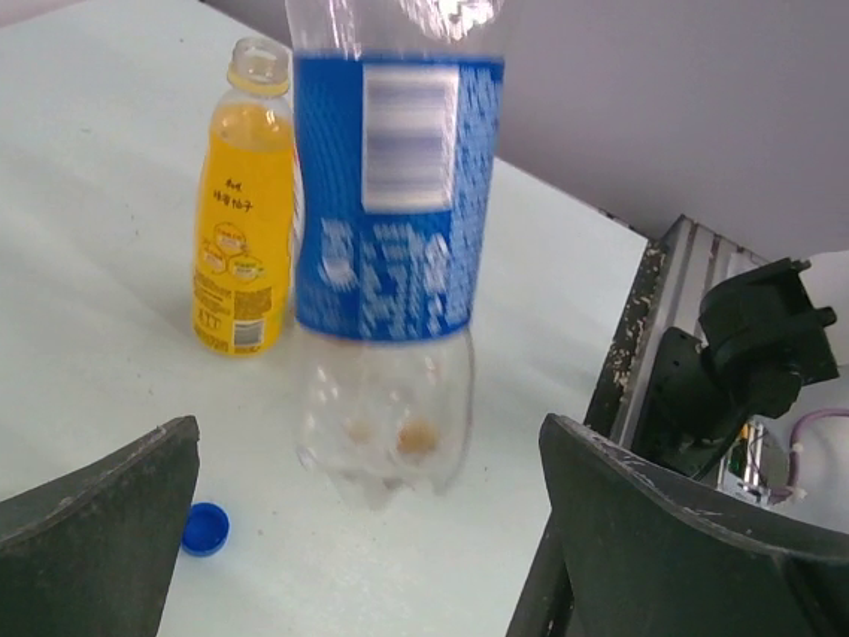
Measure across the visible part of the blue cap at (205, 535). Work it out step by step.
Real span ≈ 3.2 cm
Opposite edges: (200, 556), (213, 503)
Apparent span = √((213 − 200)² + (556 − 503)²) = 55 px
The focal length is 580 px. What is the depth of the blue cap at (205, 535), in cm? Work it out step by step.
Depth = focal length × real span ÷ apparent span = 580 × 3.2 ÷ 55 = 33.7 cm
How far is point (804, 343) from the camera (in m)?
0.378
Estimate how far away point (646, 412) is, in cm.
48.8
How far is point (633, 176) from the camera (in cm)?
70.1
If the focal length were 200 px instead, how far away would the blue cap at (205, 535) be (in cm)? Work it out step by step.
Depth = focal length × real span ÷ apparent span = 200 × 3.2 ÷ 55 = 11.6 cm
